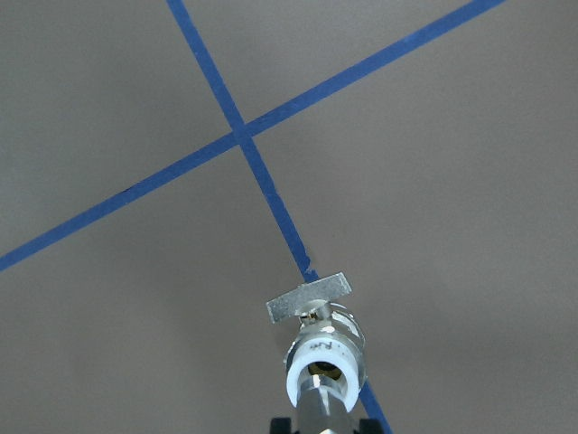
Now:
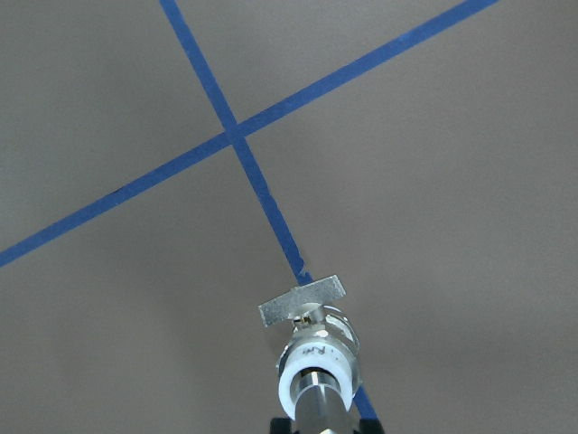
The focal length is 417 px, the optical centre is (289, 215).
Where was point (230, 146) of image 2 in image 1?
[238, 146]
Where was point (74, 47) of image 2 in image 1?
[84, 49]
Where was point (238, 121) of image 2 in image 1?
[246, 122]
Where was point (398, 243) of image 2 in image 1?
[403, 241]
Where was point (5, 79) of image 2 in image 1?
[16, 80]
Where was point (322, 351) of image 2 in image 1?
[329, 346]
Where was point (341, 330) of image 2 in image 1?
[347, 326]
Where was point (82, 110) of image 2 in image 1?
[92, 111]
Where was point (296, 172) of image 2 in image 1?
[303, 171]
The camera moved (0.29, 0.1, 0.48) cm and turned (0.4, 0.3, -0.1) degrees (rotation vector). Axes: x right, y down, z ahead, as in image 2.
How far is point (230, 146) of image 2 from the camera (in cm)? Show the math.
Match in image 1: (238, 146)
Lens distortion: small
With the camera's turn undone = (238, 146) rotated by (-0.4, -0.3, 0.1) degrees = (236, 149)
Parallax in x = 236 − 230 = 6 px, too small to triangulate
Estimated depth ≈ 28.8 cm
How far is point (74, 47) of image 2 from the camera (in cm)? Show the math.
Match in image 1: (84, 49)
Lens distortion: small
With the camera's turn undone = (84, 49) rotated by (-0.4, -0.3, 0.1) degrees = (82, 52)
Parallax in x = 82 − 74 = 8 px, too small to triangulate
Estimated depth ≈ 30.2 cm
